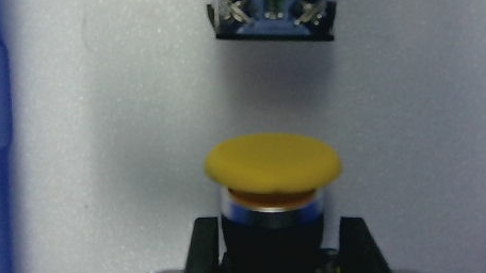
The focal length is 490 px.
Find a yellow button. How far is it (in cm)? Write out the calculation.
Pixel: (260, 162)
Endpoints: (206, 163), (340, 163)
Size in pixels = 340 - 206 = 134 px
Physical size ≈ 3.8 cm
Depth = focal length × physical size / size in pixels = 490 × 3.8 / 134 = 13.9 cm
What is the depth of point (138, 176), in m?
0.166
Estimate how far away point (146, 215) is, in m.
0.168
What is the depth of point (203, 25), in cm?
16.2
